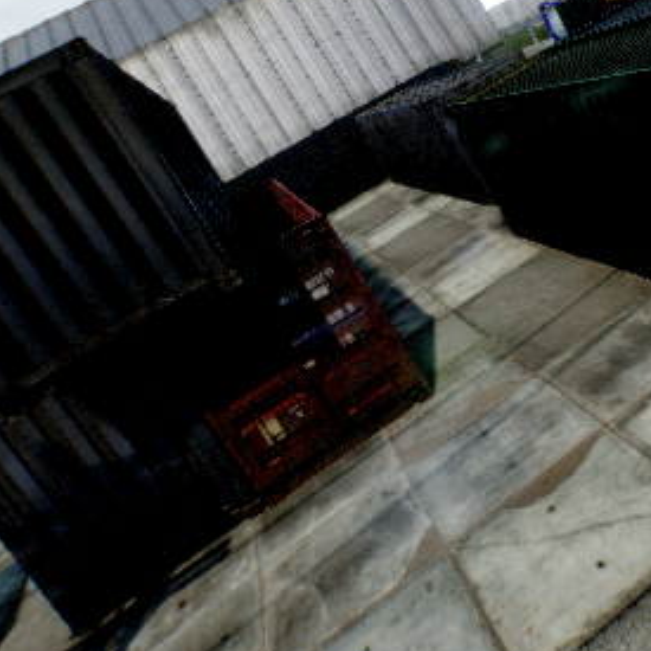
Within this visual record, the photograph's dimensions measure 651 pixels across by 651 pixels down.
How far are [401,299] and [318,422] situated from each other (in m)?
5.42

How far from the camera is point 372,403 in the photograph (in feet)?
35.7

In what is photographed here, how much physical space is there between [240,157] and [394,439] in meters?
35.5

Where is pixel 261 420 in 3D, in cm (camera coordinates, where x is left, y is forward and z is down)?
(72, 1071, 115)

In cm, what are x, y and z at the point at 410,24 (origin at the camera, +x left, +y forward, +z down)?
(-504, 4329, -1810)

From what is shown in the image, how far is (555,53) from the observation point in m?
13.6

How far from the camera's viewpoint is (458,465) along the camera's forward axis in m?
8.96

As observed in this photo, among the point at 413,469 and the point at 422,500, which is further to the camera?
the point at 413,469

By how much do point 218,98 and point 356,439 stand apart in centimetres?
3628

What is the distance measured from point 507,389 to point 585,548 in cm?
336

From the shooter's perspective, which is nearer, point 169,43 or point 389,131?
point 389,131

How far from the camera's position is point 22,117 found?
808cm

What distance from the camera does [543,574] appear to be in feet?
21.8

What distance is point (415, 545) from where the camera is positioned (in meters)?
8.19

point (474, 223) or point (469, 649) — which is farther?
point (474, 223)

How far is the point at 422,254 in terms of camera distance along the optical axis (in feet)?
58.5

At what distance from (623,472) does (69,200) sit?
241 inches

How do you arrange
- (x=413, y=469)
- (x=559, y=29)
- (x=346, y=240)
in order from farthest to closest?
(x=559, y=29), (x=346, y=240), (x=413, y=469)

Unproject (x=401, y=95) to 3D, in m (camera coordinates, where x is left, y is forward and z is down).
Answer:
(-2.86, 27.72, -8.71)

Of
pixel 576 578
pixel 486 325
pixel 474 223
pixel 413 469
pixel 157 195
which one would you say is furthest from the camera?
pixel 474 223

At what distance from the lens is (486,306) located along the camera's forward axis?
12621mm

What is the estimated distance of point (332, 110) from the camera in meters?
43.6

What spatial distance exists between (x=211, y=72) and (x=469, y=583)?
40.8 metres
